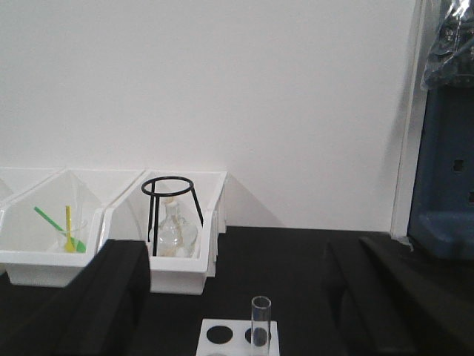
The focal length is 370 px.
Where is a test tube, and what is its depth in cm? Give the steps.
Location: (261, 303)
Edges: (251, 325), (269, 325)
Size in pixels = 269 - 251 = 18 px
Real size ~ 1.4 cm
Distance from the camera = focal length * real size / size in pixels = 370 * 1.4 / 18 = 28.8 cm
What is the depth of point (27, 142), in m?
0.708
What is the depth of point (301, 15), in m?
0.597
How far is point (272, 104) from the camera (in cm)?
64.5
